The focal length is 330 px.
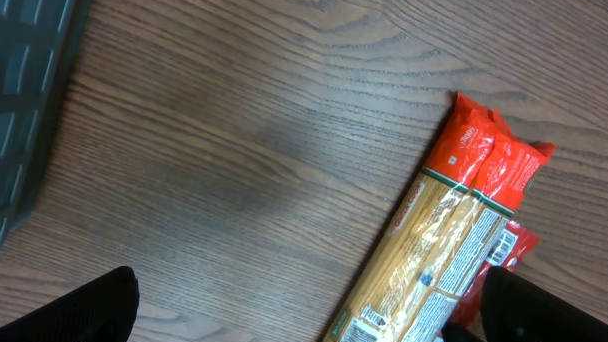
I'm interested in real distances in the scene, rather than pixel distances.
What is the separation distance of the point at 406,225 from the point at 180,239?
184mm

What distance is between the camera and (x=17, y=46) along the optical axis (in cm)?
16.5

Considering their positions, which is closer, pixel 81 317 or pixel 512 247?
pixel 81 317

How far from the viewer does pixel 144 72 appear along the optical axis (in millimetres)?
239

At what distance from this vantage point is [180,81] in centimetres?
24.3

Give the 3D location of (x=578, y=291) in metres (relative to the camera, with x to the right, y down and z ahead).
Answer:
(0.272, 0.119, 0.318)

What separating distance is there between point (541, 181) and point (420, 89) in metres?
0.14

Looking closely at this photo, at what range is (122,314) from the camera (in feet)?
0.29

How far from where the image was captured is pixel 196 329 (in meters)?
0.28

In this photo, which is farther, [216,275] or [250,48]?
[216,275]

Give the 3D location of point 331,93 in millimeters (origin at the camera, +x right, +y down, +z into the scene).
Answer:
(22, -61, 257)

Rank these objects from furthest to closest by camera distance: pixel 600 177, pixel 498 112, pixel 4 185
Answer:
pixel 600 177 → pixel 498 112 → pixel 4 185

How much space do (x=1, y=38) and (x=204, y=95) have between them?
11.6 cm

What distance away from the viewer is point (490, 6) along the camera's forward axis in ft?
0.84

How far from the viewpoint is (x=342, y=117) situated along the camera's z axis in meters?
0.26

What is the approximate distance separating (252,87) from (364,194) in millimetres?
126

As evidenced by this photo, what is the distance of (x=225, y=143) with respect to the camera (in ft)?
0.84

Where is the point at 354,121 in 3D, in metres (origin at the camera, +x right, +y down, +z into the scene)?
(0.041, -0.040, 0.263)

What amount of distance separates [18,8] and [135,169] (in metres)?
0.12

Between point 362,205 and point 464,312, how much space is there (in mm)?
136

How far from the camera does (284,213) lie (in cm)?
27.2

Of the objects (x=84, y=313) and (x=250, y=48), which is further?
(x=250, y=48)

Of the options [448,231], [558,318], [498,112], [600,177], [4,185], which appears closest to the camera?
[558,318]
